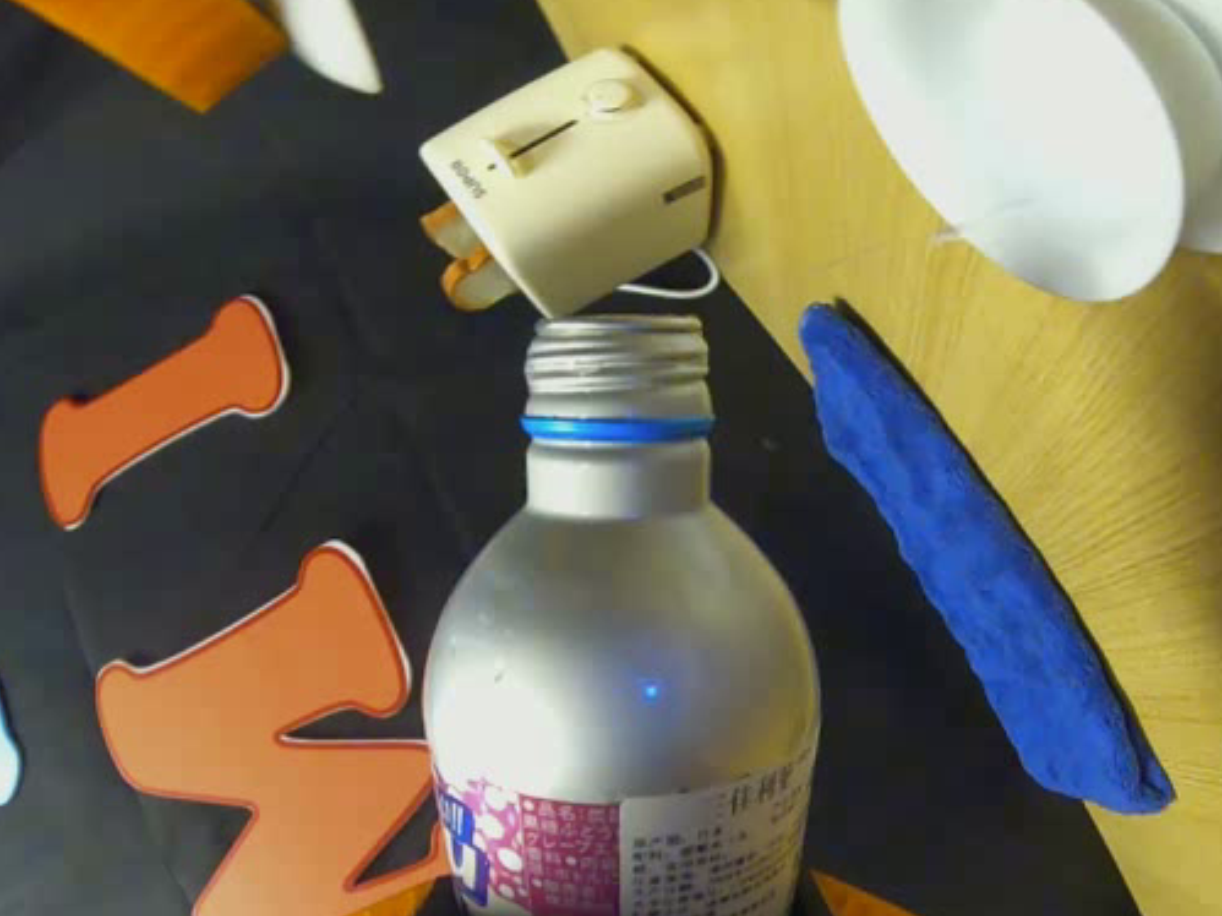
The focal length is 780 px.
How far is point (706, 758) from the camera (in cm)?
9.3
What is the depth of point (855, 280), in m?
0.364
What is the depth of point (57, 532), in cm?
63.6
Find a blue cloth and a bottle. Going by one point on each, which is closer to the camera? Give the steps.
Blue cloth: pixel (997, 596), depth ≈ 38.9 cm
Bottle: pixel (618, 657), depth ≈ 9.2 cm
Comparison: 9.2 < 38.9
Closer to the camera: bottle
